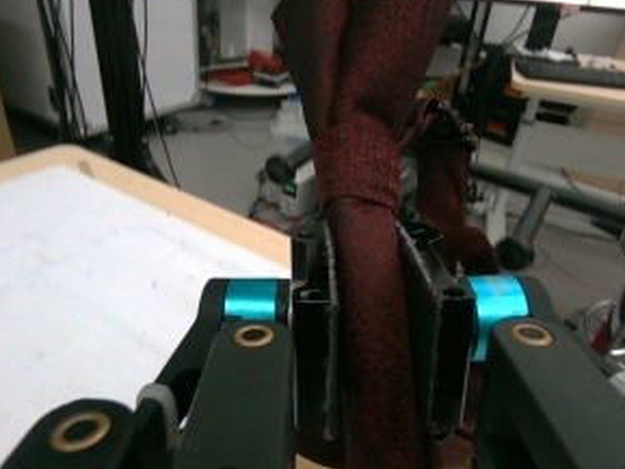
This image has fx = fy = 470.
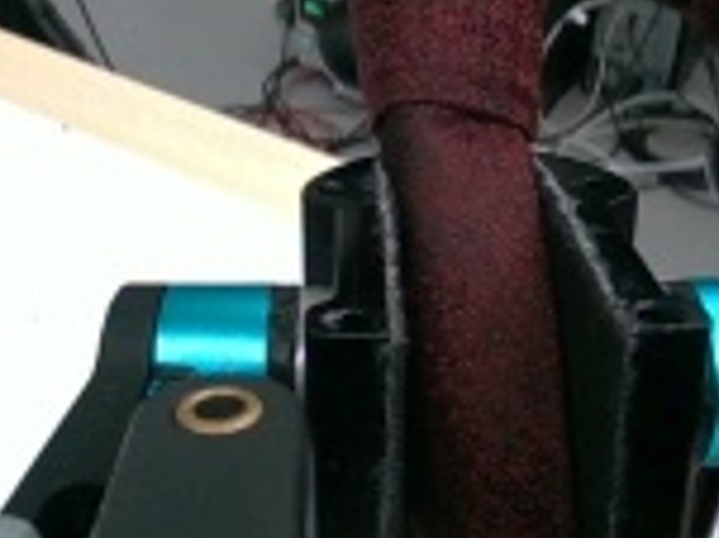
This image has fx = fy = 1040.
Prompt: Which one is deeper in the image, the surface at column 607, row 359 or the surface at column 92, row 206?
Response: the surface at column 92, row 206

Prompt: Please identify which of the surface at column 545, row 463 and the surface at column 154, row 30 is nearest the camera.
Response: the surface at column 545, row 463

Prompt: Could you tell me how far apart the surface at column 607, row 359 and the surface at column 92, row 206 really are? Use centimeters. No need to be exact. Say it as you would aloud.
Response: thirty-four centimetres

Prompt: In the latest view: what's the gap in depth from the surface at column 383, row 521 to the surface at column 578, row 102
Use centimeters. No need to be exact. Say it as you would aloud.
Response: one hundred sixty-one centimetres

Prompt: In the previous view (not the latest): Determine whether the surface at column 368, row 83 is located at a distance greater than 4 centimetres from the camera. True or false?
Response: true

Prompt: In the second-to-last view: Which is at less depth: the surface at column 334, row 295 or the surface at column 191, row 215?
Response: the surface at column 334, row 295

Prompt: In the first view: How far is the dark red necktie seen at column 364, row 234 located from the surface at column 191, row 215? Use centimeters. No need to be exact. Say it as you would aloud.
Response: forty-seven centimetres

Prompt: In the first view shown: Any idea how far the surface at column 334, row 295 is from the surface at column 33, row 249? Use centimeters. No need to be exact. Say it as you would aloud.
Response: forty-four centimetres

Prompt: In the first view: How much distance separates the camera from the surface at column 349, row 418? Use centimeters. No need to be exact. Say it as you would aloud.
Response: nine centimetres

